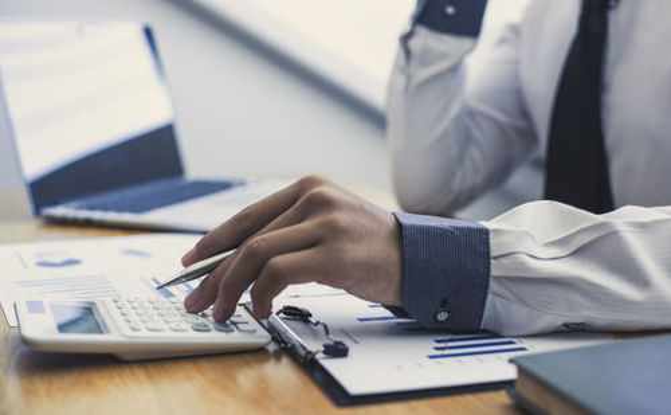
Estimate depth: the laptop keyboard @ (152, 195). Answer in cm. 134.6 centimeters
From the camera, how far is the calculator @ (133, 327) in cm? 75.7 centimeters
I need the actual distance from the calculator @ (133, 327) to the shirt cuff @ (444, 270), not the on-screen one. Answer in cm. 22.0 centimeters
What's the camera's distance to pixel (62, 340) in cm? 73.4 centimeters
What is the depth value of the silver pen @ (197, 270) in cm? 82.0 centimeters
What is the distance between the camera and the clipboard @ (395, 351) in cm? 76.4 centimeters
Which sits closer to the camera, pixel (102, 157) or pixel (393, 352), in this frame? pixel (393, 352)
